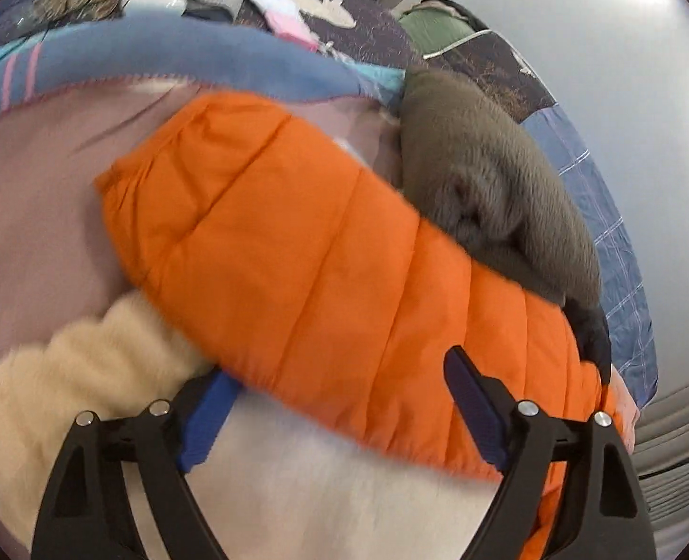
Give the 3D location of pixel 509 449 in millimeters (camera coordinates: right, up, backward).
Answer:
(45, -46, -60)

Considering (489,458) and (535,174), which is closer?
(489,458)

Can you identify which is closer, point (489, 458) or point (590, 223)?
point (489, 458)

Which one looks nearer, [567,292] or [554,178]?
[554,178]

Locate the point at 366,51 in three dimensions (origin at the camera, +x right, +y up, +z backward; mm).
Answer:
(37, 387, -384)

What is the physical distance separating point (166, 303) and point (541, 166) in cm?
27.2

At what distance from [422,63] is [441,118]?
479 millimetres

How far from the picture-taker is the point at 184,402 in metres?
0.072

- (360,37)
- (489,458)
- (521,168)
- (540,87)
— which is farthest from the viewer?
(540,87)

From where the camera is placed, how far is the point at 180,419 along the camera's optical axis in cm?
6.4

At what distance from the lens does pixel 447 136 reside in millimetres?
204

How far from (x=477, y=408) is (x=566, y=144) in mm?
1182

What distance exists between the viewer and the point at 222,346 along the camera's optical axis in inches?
3.54

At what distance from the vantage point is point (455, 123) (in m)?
0.209

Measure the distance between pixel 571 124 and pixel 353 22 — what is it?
0.953 metres

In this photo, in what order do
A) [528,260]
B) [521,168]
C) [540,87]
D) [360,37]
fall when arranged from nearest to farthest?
1. [521,168]
2. [528,260]
3. [360,37]
4. [540,87]

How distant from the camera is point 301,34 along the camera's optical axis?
0.265m

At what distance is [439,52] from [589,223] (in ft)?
2.852

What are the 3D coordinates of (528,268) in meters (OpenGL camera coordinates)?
(0.159, 0.009, -0.217)

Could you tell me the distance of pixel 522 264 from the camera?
216 mm

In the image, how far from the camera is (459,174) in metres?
0.187

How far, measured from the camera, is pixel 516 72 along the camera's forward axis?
769 millimetres

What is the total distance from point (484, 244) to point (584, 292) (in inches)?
5.62
